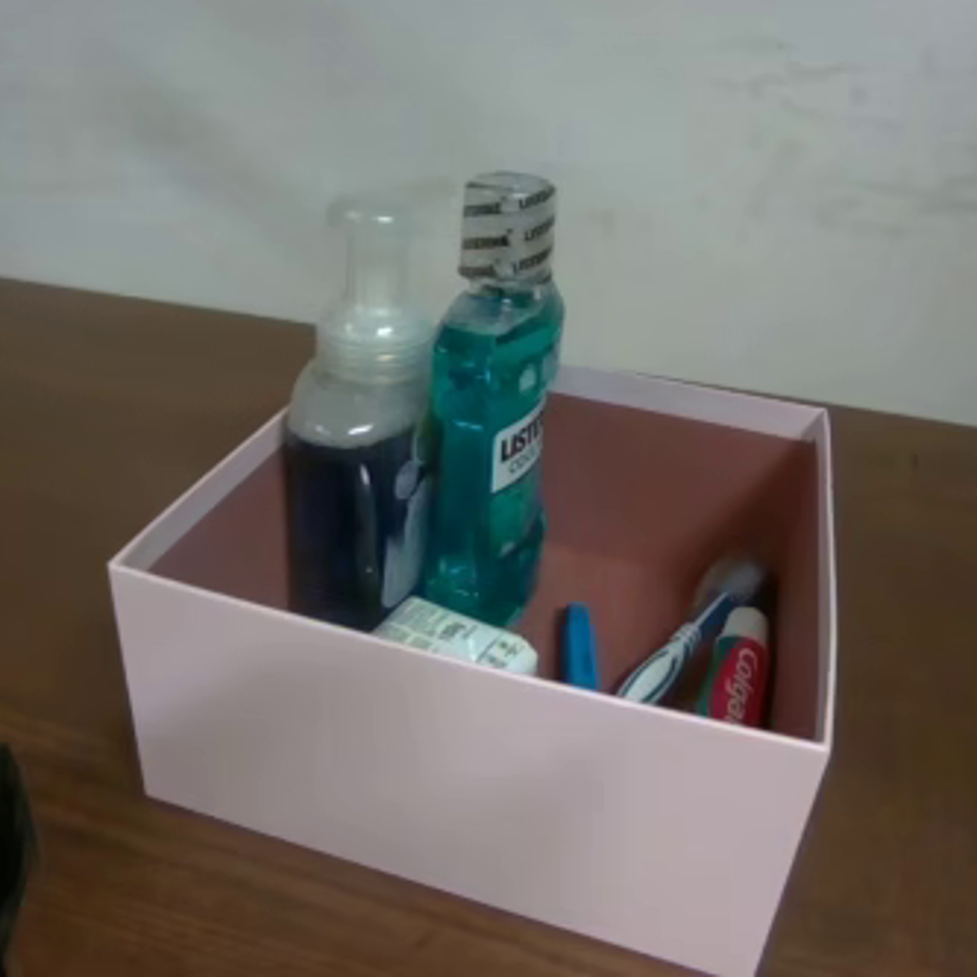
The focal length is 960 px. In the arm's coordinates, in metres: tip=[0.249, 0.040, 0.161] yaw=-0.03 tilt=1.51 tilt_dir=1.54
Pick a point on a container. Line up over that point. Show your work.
Container: pixel (441, 729)
Where the gripper would land: below the picture
Gap right in the picture ≈ -0.005 m
Gap up in the picture ≈ 0.115 m
Picture right, in the arm's axes = (cos(yaw), sin(yaw)) = (cos(-0.03), sin(-0.03)) = (1.000, -0.030)
Picture up, in the arm's axes = (-sin(yaw), cos(yaw)) = (0.030, 1.000)
Move = gap right * picture right + gap up * picture up = -0.005 * (1.000, -0.030) + 0.115 * (0.030, 1.000) = (-0.002, 0.115) m
New position = tip + move = (0.249, 0.040) + (-0.002, 0.115) = (0.247, 0.155) m
Length of the move = sqrt((-0.002)^2 + 0.115^2) = 0.115 m
Lined up to begin with (within 0.02 m)? 0.115 >= 0.02, so no
